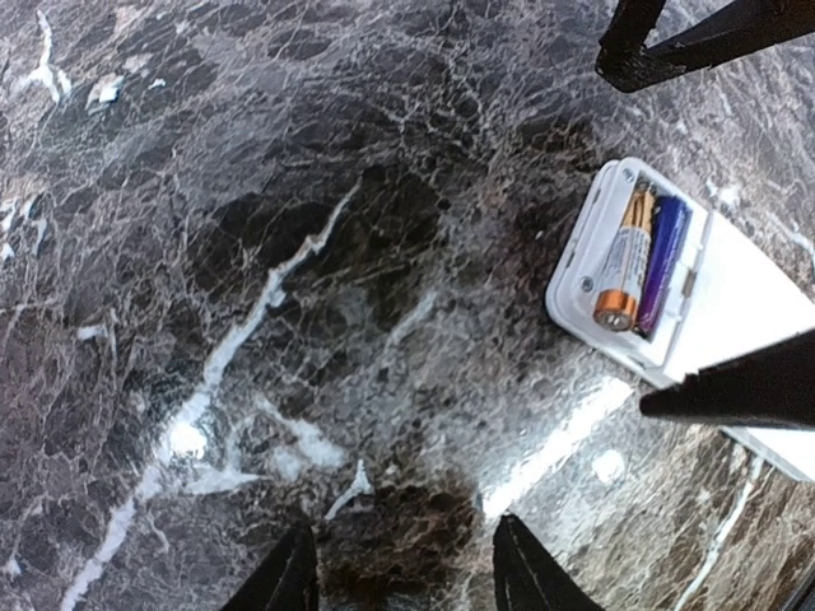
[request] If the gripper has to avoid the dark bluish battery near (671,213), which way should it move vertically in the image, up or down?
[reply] Down
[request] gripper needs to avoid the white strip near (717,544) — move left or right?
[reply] Left
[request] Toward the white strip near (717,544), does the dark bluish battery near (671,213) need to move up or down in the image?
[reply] Down
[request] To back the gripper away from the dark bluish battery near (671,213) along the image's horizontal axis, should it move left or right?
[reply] Left
